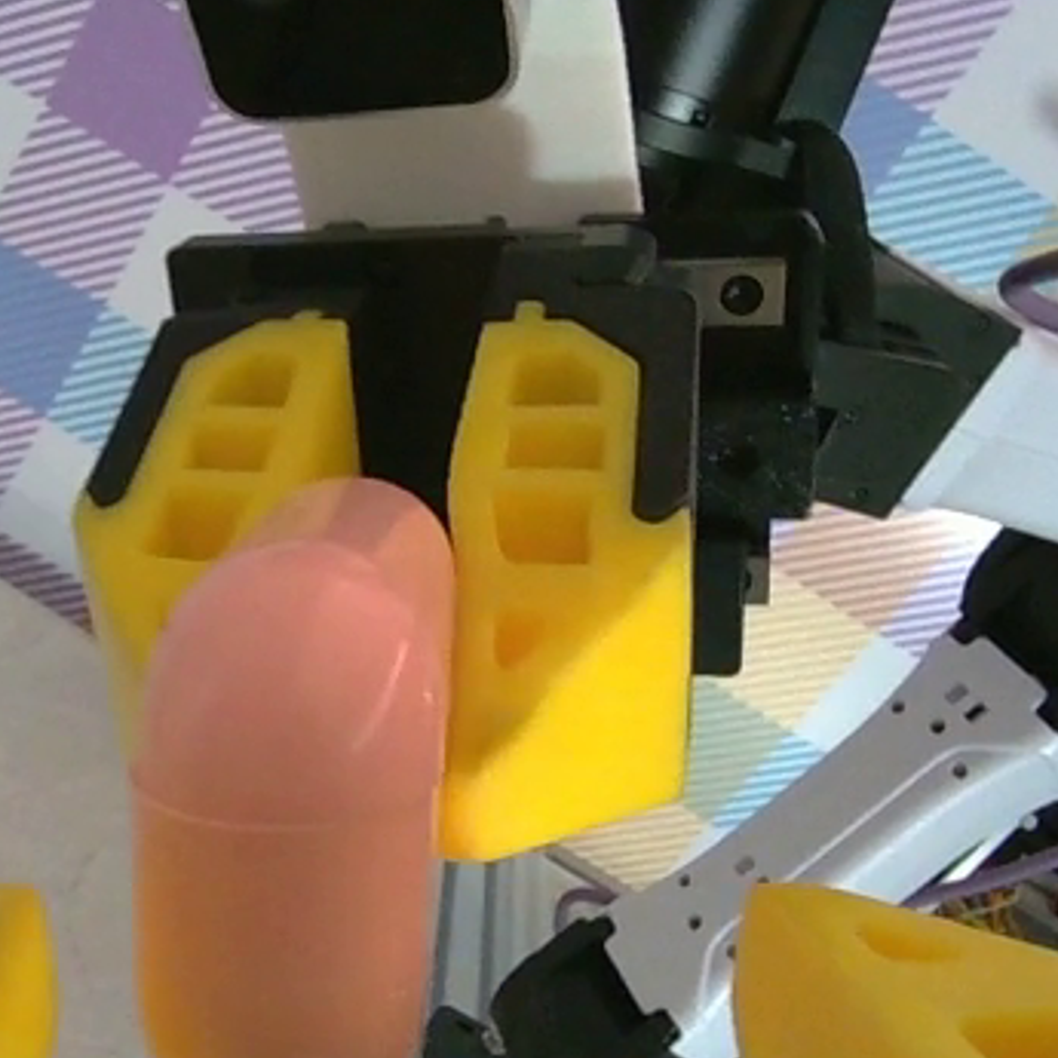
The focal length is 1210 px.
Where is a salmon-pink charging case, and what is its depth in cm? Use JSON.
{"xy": [295, 691], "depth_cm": 7.7}
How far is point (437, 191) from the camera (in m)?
0.183
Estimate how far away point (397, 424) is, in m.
0.171
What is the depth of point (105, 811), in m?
0.625
